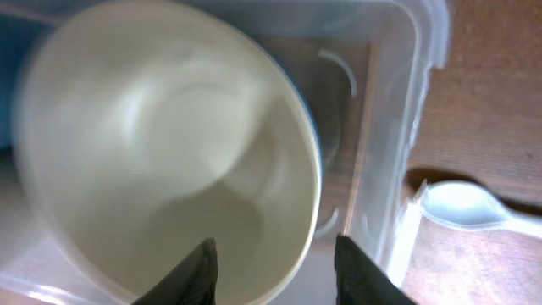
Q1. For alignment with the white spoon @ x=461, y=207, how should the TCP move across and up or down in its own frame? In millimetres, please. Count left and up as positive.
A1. [-137, -45]

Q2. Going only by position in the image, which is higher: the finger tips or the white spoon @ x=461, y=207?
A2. the white spoon @ x=461, y=207

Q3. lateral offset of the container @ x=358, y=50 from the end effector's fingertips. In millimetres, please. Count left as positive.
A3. -60

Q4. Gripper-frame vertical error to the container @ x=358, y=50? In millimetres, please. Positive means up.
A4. 56

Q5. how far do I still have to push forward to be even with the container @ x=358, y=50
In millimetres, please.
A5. 125

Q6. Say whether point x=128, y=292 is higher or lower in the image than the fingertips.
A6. lower

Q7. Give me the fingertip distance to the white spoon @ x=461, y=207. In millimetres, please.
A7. 170

